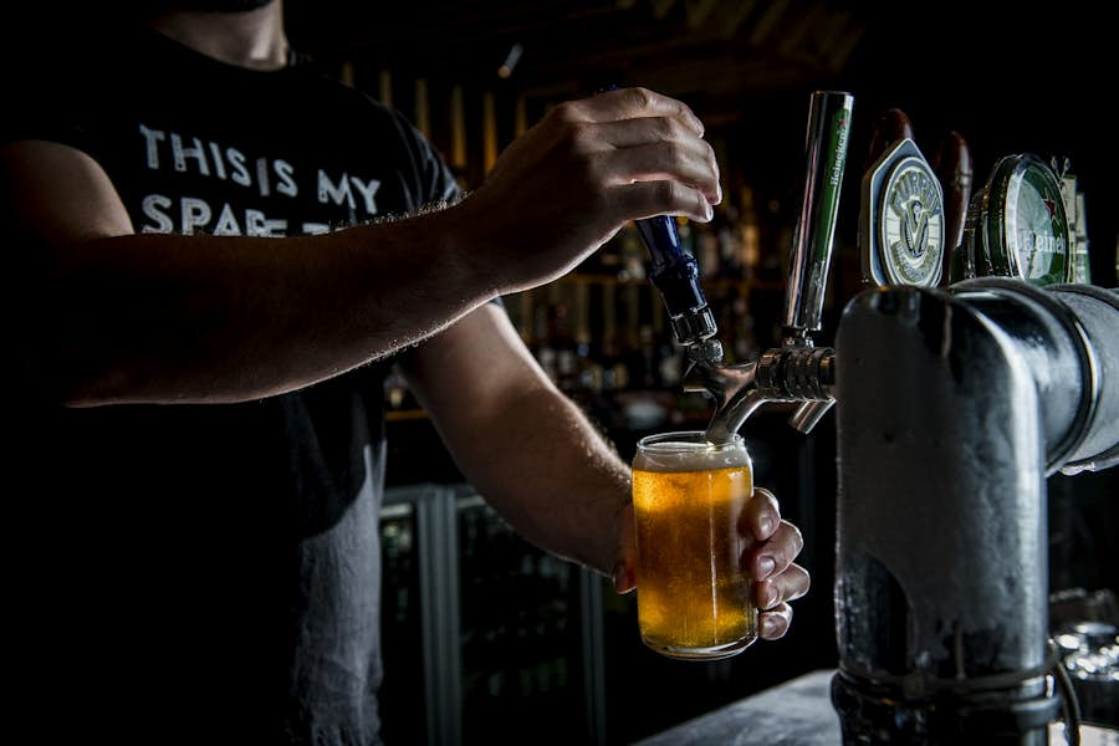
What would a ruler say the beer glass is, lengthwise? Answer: ~12.8 centimeters
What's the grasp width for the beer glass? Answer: ~5.9 centimeters
